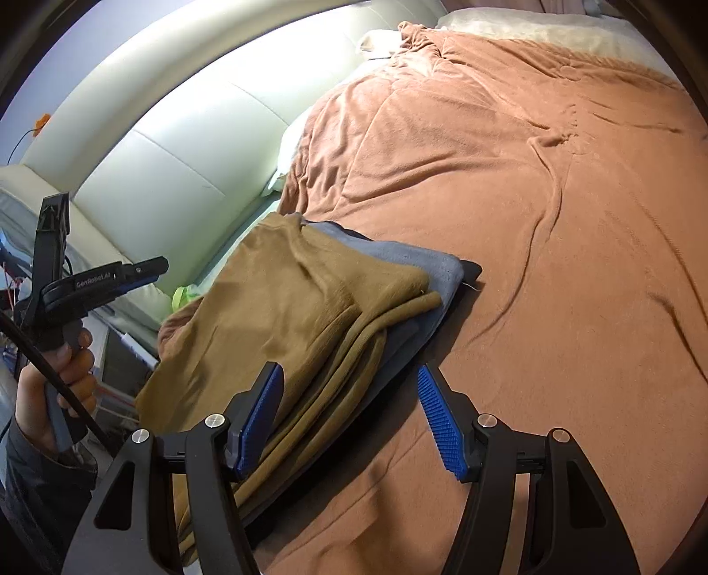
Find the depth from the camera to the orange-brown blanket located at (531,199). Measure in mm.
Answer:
roughly 166 mm
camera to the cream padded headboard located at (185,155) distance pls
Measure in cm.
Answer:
roughly 59 cm
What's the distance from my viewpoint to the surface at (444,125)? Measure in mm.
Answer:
roughly 286 mm
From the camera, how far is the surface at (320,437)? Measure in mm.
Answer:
roughly 132 mm
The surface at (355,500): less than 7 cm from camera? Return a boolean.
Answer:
false
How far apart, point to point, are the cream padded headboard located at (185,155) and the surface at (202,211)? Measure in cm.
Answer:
roughly 18 cm
